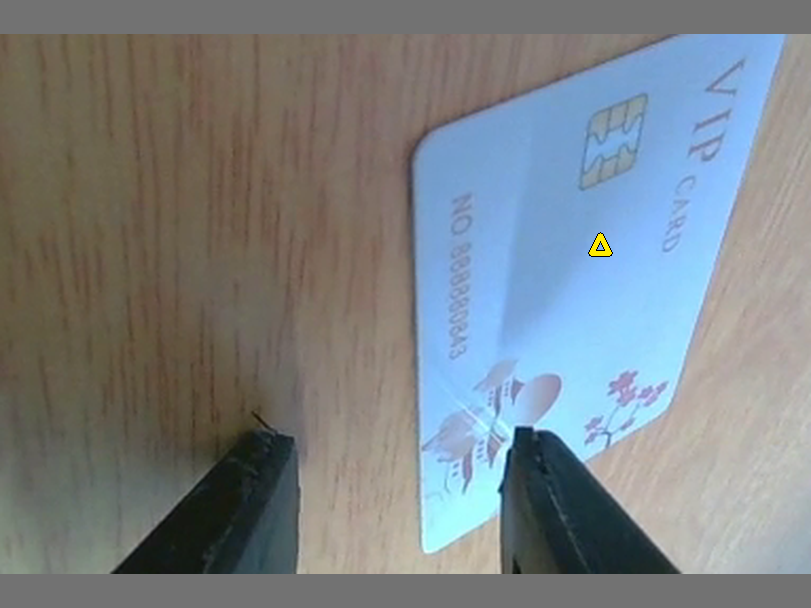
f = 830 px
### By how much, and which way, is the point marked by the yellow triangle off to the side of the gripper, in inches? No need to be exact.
1 right

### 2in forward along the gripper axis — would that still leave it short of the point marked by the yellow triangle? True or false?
false

